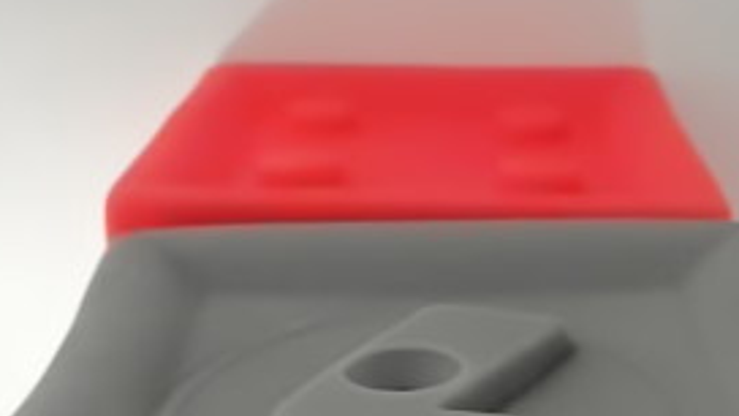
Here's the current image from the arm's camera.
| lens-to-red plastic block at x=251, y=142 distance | 13.7 cm. |
